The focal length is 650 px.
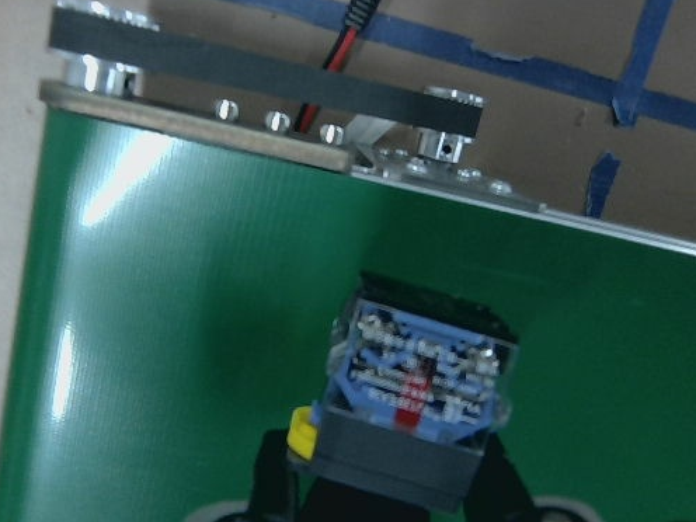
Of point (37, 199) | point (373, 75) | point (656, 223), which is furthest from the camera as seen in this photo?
point (656, 223)

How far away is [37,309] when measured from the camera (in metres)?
0.172

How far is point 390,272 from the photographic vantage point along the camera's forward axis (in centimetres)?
17.7

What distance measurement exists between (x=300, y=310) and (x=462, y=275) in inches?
1.77

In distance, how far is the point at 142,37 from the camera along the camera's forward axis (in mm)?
156

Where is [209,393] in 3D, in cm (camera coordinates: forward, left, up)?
(18.2, 3.9, -3.7)

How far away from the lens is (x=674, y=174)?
0.253m

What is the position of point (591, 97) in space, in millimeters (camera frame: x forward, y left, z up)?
(241, -90, 60)

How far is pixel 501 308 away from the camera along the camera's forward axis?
18.3 cm

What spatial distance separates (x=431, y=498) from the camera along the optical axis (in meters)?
0.137

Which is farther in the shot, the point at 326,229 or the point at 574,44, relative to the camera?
the point at 574,44

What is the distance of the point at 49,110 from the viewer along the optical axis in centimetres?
15.8

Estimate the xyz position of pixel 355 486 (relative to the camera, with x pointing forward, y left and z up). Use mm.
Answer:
(138, -2, -47)

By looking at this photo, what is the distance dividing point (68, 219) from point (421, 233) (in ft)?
0.303

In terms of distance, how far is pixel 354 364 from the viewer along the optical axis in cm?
13.9

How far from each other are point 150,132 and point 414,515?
0.108 meters

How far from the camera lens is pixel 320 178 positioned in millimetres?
168

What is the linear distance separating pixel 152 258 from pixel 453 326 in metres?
0.081

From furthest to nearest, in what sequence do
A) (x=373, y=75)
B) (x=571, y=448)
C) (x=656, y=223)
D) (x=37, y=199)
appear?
(x=656, y=223) > (x=373, y=75) > (x=571, y=448) > (x=37, y=199)

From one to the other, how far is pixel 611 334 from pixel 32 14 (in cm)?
21.0

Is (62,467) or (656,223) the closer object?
(62,467)

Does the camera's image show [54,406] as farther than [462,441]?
Yes

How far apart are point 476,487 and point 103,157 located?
4.62 inches
